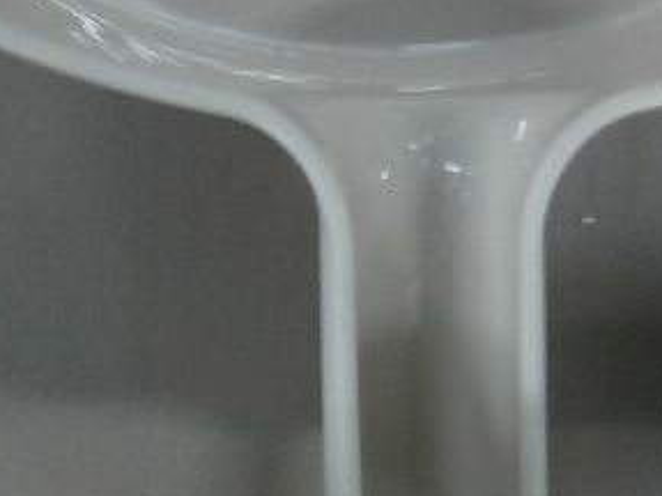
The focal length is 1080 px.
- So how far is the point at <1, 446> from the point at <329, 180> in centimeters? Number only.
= 11.2
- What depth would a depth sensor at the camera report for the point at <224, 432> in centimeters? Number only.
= 22.0
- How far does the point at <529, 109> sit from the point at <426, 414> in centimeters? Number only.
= 4.6
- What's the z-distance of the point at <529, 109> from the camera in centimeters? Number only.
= 15.2
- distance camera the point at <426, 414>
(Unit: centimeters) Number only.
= 15.4
